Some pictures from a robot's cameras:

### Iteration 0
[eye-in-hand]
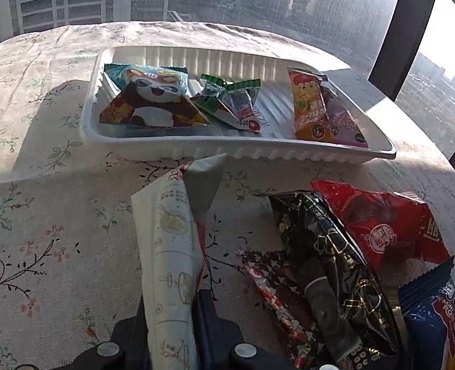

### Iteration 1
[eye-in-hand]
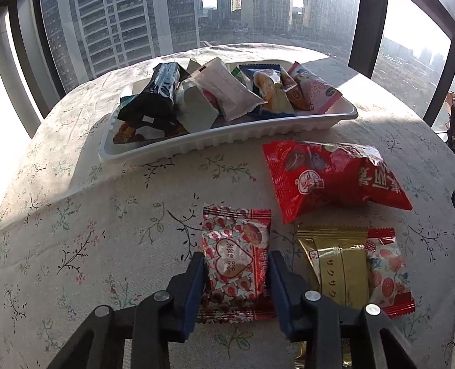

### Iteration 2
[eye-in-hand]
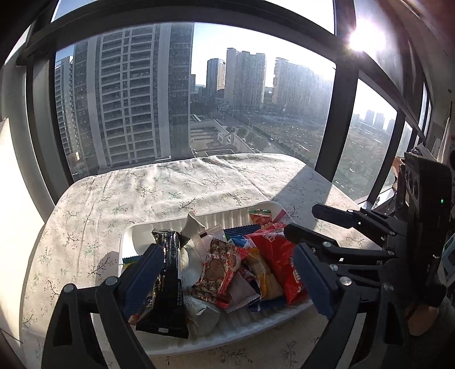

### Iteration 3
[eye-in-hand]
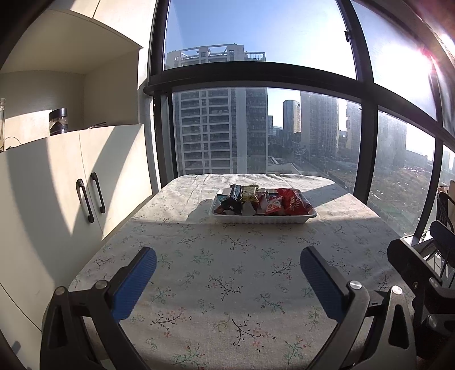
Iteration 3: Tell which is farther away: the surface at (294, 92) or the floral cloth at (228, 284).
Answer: The surface at (294, 92).
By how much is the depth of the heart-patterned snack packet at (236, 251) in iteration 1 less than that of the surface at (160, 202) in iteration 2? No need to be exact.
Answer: 224 millimeters.
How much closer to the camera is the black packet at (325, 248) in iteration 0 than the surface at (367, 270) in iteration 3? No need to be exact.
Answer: 115 millimeters.
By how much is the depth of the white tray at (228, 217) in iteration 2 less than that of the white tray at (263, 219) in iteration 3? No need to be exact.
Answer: 124 millimeters.
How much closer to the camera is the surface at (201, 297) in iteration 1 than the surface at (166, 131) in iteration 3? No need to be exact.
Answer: 688 millimeters.
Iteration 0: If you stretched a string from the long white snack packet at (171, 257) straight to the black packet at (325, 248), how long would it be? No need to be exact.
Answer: 73 millimeters.
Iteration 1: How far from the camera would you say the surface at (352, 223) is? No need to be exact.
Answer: 138 millimeters.
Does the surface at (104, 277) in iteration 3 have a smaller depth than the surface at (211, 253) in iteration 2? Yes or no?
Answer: No.
